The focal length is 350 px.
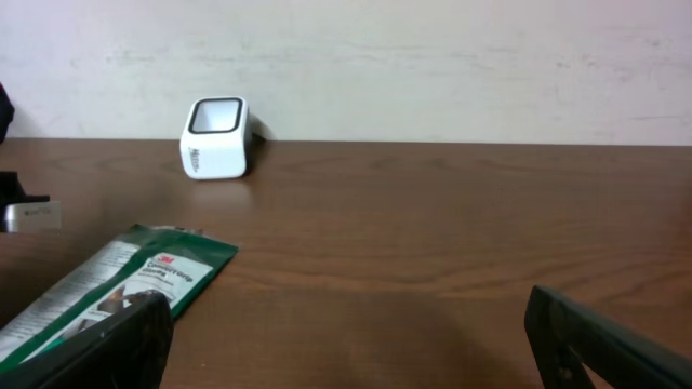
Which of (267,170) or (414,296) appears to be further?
(267,170)

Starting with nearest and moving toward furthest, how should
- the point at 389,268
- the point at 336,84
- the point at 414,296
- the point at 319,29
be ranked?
the point at 414,296
the point at 389,268
the point at 319,29
the point at 336,84

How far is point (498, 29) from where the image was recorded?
504 millimetres

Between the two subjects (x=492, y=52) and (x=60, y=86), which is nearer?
(x=492, y=52)

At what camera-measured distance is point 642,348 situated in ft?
0.20

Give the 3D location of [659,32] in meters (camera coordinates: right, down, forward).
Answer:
(0.448, -0.227, 0.494)

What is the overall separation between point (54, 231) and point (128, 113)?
11.46 inches

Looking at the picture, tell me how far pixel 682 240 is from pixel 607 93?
0.27 m

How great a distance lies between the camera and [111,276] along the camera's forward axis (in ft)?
1.03

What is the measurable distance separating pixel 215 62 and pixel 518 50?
18.33 inches

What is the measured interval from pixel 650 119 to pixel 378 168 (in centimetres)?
44.7

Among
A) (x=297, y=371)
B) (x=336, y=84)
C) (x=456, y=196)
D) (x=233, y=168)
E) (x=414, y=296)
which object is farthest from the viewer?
(x=336, y=84)

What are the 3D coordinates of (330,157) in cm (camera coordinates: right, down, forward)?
(-2.0, -5.7, 56.0)

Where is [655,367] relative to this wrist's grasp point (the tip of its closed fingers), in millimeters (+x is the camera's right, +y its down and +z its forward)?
(51, -6, -38)

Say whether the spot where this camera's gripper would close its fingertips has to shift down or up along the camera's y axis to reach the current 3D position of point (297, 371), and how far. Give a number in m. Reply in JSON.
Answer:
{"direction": "down", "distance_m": 0.093}

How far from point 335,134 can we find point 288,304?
0.36 m

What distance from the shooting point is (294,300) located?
12.08 inches

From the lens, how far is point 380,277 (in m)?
0.33

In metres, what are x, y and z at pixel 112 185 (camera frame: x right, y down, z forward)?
(-0.323, -0.011, 0.490)

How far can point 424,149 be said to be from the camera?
580 millimetres

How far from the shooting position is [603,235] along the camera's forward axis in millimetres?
382

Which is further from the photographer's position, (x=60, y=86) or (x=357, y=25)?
(x=60, y=86)

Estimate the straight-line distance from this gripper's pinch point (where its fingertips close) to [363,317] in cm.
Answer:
20.8

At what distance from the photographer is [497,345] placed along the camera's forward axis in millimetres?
266

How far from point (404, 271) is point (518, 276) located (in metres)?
0.11

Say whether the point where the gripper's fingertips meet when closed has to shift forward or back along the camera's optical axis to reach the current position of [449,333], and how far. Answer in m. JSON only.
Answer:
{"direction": "forward", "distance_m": 0.182}

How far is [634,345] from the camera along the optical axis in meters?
0.06
